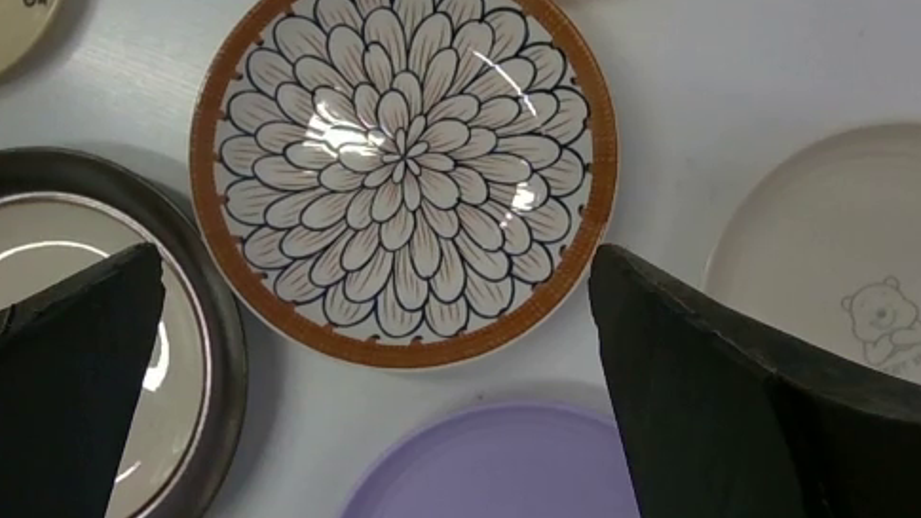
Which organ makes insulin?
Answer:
The pancreas
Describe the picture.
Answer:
Several round plates, including a brown-rimmed one with a petal pattern, a purple one and one with a bear drawing, lie on a pale surface, with dark gripper fingers at the sides.
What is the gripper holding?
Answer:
Nothing; it's open above the plates
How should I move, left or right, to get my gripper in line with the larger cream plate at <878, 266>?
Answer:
Right
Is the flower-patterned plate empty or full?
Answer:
The flower-patterned plate is empty.
